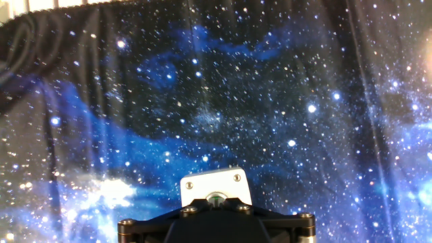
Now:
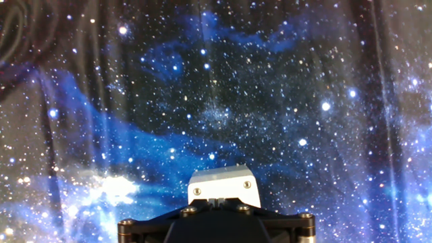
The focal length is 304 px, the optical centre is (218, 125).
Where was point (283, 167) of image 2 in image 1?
[274, 168]
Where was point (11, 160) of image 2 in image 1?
[15, 166]
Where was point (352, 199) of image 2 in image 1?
[343, 198]
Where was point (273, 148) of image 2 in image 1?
[264, 149]
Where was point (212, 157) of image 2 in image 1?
[205, 159]
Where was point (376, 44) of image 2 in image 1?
[356, 50]
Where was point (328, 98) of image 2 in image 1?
[313, 100]
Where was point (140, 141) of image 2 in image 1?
[137, 145]
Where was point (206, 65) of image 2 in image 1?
[197, 74]
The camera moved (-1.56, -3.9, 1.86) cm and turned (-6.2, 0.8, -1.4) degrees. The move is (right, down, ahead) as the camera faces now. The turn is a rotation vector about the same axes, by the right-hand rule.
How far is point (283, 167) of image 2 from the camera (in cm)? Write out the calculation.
Match in image 1: (274, 168)
Lens distortion: small
Without the rotation = (274, 168) rotated by (6.2, -0.8, 1.4) degrees = (268, 136)
Parallax in y = 136 - 167 = -31 px
Pixels from centre = 136 - 125 = 11 px
Depth = (focal length · move down - pixels from centre · move ahead) / parallax = (304 · (-3.9) - 11 · 1.86) / (-31) = (-1185.6 - 20.46) / (-31) = -1206.06 / (-31) = 38.9 cm
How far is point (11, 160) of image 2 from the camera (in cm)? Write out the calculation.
Match in image 1: (15, 166)
Lens distortion: small
Without the rotation = (15, 166) rotated by (6.2, -0.8, 1.4) degrees = (10, 128)
Parallax in y = 128 - 160 = -32 px
Pixels from centre = 128 - 125 = 3 px
Depth = (focal length · move down - pixels from centre · move ahead) / parallax = (304 · (-3.9) - 3 · 1.86) / (-32) = (-1185.6 - 5.58) / (-32) = -1191.18 / (-32) = 37.2 cm
